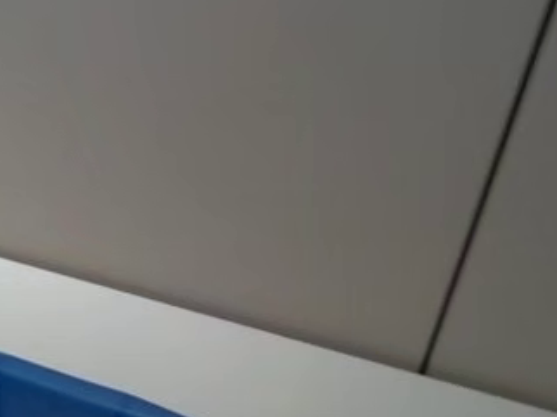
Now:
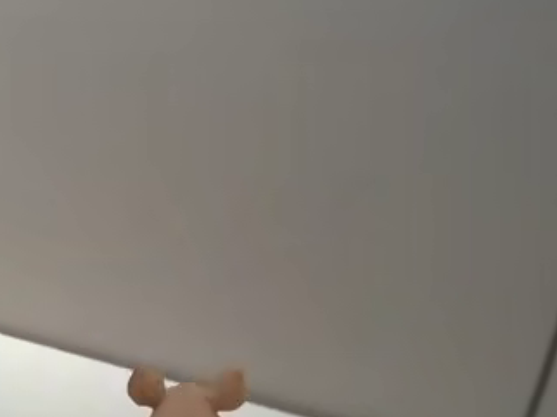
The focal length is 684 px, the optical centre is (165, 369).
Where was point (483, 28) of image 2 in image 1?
out of view
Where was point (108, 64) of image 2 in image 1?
out of view
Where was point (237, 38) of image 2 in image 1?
out of view
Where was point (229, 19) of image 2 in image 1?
out of view
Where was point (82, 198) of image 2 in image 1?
out of view
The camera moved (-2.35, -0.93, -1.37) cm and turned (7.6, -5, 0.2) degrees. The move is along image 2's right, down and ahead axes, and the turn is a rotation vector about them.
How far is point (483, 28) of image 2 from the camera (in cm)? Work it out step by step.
In image 1: out of view, so can't triangulate
Depth by eye ≈ 38.1 cm
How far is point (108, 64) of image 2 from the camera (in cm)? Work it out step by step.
In image 1: out of view, so can't triangulate
Depth by eye ≈ 48.4 cm
